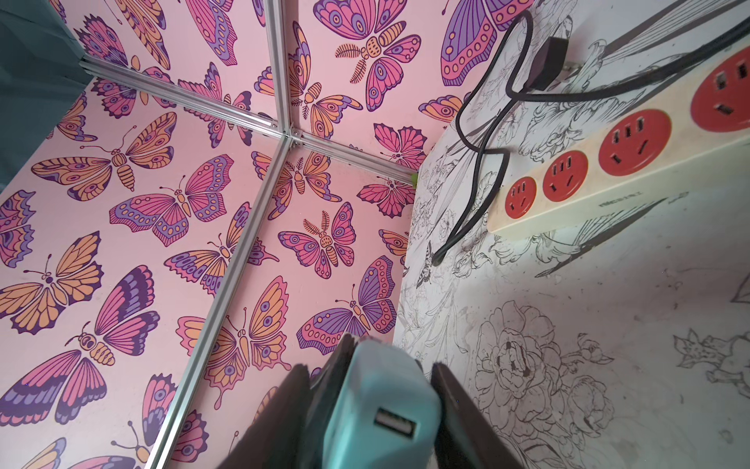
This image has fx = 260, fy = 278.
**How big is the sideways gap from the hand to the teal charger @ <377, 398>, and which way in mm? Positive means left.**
-2

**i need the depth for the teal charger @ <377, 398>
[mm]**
73

